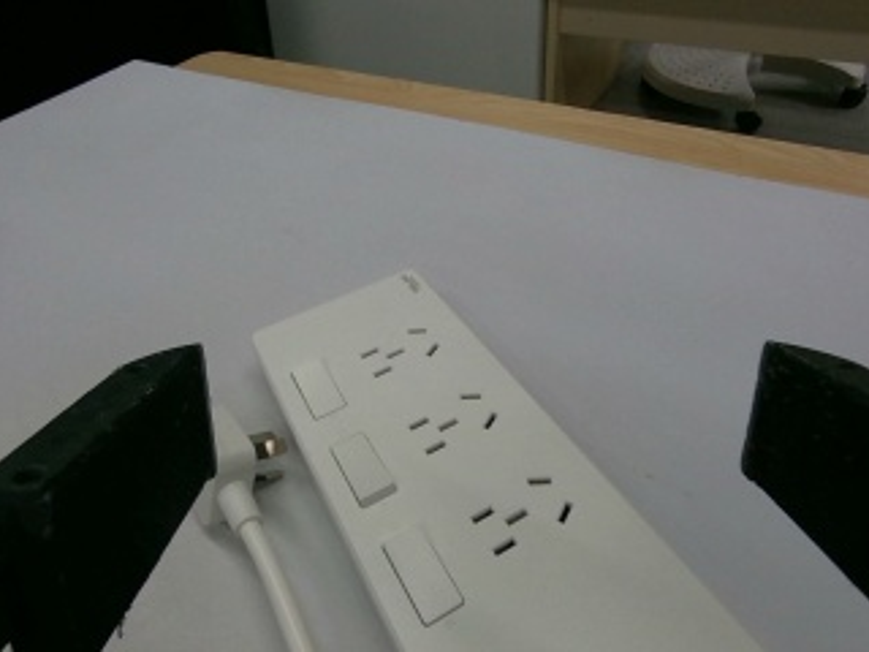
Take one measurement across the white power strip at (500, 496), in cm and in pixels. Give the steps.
Physical size ~ 8.5 cm
Edges: (380, 607), (566, 436)
Apparent size = sqrt((566 - 380)**2 + (607 - 436)**2) = 253 px
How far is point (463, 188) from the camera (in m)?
0.383
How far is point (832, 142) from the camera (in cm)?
148.7
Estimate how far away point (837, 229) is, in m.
0.318
